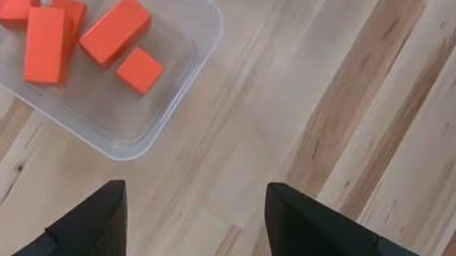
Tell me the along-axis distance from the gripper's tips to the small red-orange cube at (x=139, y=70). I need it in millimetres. 257 millimetres.
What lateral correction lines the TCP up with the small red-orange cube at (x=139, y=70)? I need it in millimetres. Left: 37 millimetres.
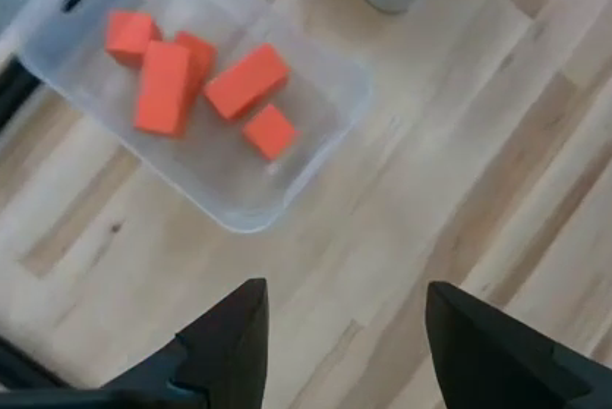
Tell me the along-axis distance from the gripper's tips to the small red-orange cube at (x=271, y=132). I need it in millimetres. 255 millimetres.
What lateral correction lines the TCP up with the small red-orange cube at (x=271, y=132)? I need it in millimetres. Left: 45 millimetres.
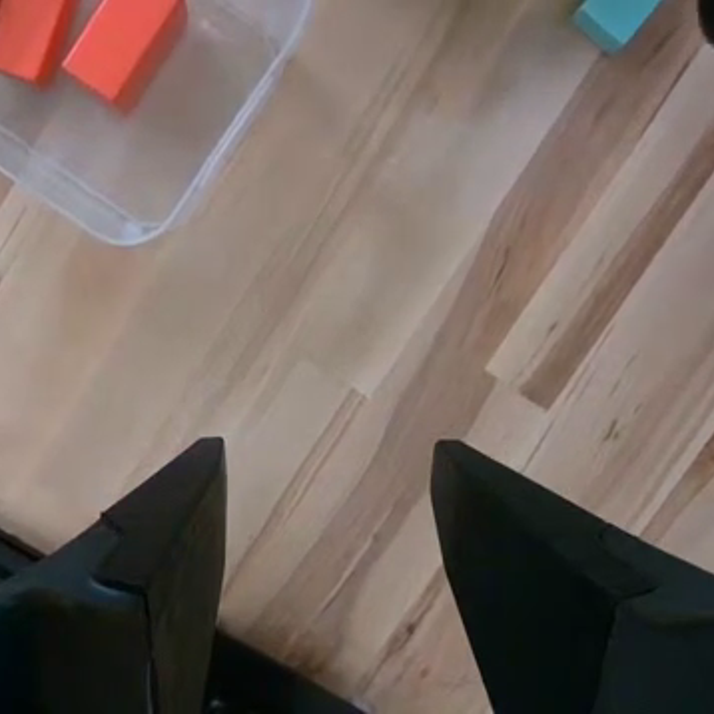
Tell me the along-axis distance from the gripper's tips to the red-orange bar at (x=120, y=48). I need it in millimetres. 235 millimetres.
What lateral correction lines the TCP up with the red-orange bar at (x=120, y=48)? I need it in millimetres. Left: 89 millimetres.
